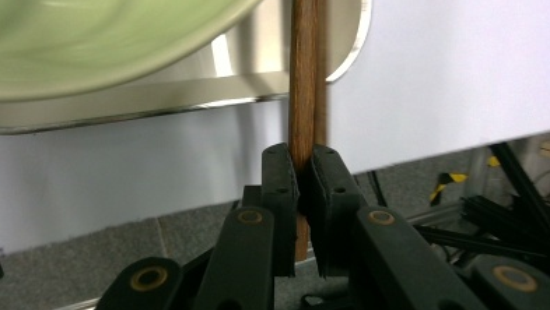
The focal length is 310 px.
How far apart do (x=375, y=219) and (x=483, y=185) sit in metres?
1.299

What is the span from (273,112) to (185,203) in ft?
0.185

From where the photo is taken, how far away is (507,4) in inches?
6.19

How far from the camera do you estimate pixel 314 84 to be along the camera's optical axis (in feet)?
0.303

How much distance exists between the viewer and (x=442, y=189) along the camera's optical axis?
1076 millimetres

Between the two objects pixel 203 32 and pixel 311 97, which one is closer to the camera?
pixel 203 32

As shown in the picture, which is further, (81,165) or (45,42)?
(81,165)

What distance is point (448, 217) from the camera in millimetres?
1126

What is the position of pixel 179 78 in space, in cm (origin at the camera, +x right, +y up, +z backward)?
(-3.7, 3.0, -11.7)

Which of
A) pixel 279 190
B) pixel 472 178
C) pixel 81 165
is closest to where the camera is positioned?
pixel 279 190

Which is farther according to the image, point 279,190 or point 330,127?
point 330,127

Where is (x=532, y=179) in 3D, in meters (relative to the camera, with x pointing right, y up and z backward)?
(1.036, -0.098, -1.223)

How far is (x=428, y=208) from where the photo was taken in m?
1.088

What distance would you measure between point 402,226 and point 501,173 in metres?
1.355

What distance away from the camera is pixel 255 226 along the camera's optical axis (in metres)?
0.068

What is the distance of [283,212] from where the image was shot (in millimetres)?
78

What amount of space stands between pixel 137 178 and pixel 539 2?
0.223 metres

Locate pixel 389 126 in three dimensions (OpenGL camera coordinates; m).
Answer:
(0.060, 0.015, -0.158)

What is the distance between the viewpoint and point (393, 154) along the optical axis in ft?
0.543

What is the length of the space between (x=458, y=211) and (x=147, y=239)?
1.070 m

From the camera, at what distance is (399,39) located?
0.143m

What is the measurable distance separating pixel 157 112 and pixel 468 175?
1233 mm

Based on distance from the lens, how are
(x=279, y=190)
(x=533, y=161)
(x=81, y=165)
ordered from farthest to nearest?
(x=533, y=161) > (x=81, y=165) > (x=279, y=190)
